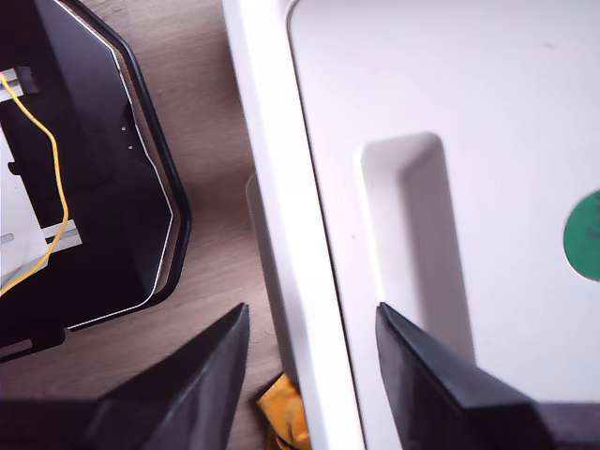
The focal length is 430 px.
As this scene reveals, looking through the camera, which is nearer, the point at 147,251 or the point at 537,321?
the point at 537,321

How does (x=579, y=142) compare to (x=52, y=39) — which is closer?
(x=579, y=142)

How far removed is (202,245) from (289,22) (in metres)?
0.710

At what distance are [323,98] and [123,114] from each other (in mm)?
625

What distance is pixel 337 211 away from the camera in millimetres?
154

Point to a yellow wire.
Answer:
(57,159)

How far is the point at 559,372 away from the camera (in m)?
0.174

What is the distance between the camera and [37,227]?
0.680 metres

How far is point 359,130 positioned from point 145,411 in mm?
117

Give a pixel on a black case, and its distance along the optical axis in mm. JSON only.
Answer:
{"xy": [104, 168], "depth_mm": 690}

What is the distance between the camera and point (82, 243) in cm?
70.7

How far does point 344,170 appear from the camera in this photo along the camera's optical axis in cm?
15.4

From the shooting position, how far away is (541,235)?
16.6cm

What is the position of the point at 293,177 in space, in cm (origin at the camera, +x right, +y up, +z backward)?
(-0.4, 1.6, -14.6)

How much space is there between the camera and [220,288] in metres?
0.841

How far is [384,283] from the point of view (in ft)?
0.547

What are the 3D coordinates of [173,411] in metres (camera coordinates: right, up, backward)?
(-0.023, -0.033, -0.076)

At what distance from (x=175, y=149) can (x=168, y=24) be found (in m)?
0.216

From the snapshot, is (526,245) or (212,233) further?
(212,233)
